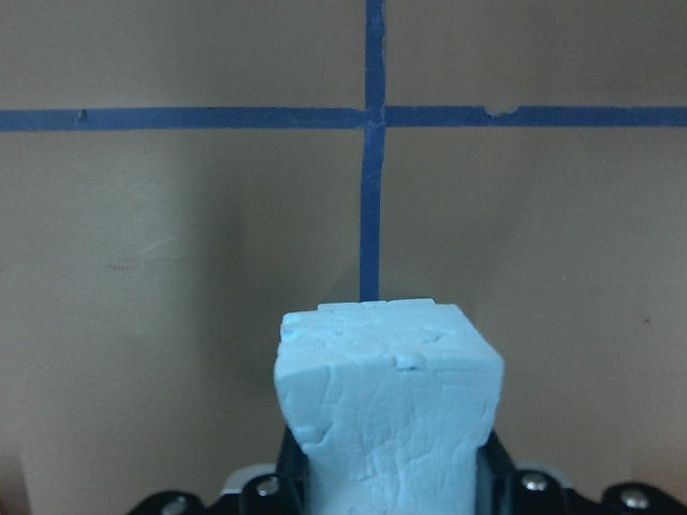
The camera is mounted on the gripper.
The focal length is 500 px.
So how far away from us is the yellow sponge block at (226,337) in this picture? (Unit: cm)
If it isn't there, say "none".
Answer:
none
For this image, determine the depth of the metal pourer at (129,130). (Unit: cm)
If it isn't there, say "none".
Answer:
none
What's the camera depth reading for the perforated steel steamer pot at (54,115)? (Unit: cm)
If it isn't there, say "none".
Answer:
none
